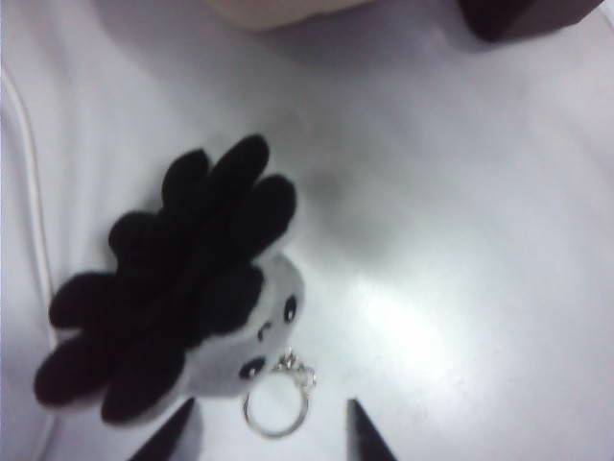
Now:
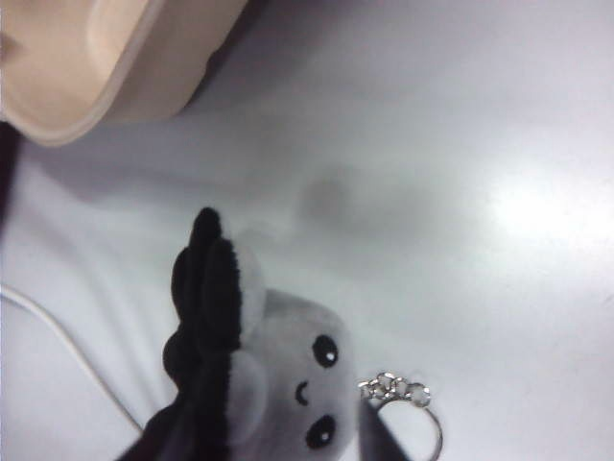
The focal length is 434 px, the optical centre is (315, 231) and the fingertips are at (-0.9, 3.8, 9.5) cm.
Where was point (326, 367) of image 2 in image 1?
[285, 321]
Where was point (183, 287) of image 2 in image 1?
[190, 186]
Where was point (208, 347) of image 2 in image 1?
[224, 256]
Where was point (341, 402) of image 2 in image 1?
[275, 353]
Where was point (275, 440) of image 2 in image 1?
[225, 356]
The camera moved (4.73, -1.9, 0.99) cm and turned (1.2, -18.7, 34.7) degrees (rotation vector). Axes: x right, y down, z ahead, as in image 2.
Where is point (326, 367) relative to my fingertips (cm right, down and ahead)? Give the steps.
Match in image 1: (285, 321)
Lens distortion: small
With the camera's turn undone = (285, 321) rotated by (-1.2, 18.7, -34.7) degrees = (484, 293)
Shift in x = 484 - 326 = 158 px
Pixels from centre = 484 - 315 = 169 px
Depth = (focal length · move right - pixels from centre · move ahead) / shift = (434 · 4.73 - 169 · 0.99) / 158 = (2052.82 - 167.31) / 158 = 1885.51 / 158 = 11.9 cm
Right of the camera = (x - centre x) · depth / focal length = (326 - 315) · 11.9 / 434 = 0.3 cm
Down from the camera = (y - centre y) · depth / focal length = (367 - 231) · 11.9 / 434 = 3.7 cm
From the fingertips = (right, down, depth) - fingertips = (0.3, 3.7, 11.9) - (-0.9, 3.8, 9.5) = (1.2, -0.1, 2.4) cm
Between the fingers? no
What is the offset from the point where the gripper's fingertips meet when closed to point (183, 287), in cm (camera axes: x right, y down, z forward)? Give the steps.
Match in image 1: (190, 186)
Lens distortion: small
With the camera's turn undone = (190, 186) rotated by (-1.2, 18.7, -34.7) degrees = (326, 231)
Shift in x = 326 - 183 = 143 px
Pixels from centre = 326 - 315 = 11 px
Depth = (focal length · move right - pixels from centre · move ahead) / shift = (434 · 4.73 - 11 · 0.99) / 143 = (2052.82 - 10.89) / 143 = 2041.93 / 143 = 14.3 cm
Right of the camera = (x - centre x) · depth / focal length = (183 - 315) · 14.3 / 434 = -4.3 cm
Down from the camera = (y - centre y) · depth / focal length = (287 - 231) · 14.3 / 434 = 1.8 cm
From the fingertips = (right, down, depth) - fingertips = (-4.3, 1.8, 14.3) - (-0.9, 3.8, 9.5) = (-3.4, -2.0, 4.8) cm
Between the fingers? no
